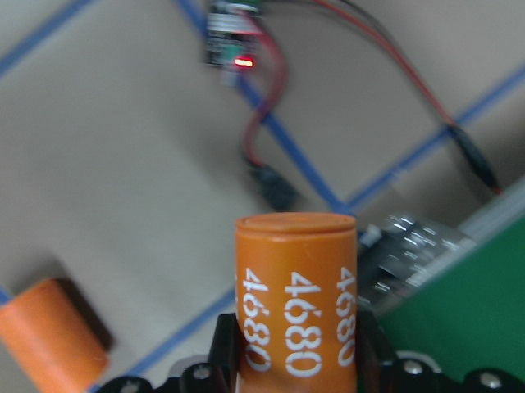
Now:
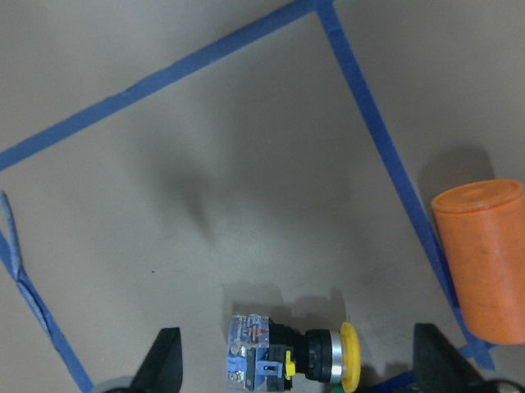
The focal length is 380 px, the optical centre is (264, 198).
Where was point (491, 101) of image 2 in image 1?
[47, 214]
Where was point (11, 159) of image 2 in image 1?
out of view
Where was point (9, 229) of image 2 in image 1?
out of view
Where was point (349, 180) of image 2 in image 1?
out of view
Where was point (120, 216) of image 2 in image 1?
out of view
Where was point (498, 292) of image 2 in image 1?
[48, 367]
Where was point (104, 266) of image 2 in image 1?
out of view
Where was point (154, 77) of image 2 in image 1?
out of view
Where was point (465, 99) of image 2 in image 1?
[26, 217]
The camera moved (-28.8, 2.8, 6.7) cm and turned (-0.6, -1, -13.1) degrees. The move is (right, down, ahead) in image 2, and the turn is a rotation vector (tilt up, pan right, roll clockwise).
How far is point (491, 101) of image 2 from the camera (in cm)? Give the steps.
In image 1: (47, 214)
Lens distortion: small
Without the rotation = (47, 214) rotated by (0.6, 1, 13.1) degrees = (58, 162)
Disparity in x = 58 - 491 = -433 px
Pixels from centre = 58 - 264 = -206 px
Depth = (focal length * move right - pixels from centre * move ahead) / disparity = (380 * (-28.8) - (-206) * 6.7) / (-433) = (-10944 - (-1380.2)) / (-433) = -9563.8 / (-433) = 22.1 cm
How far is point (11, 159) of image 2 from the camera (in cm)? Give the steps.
In image 1: out of view, so can't triangulate
Depth ~ 22.5 cm
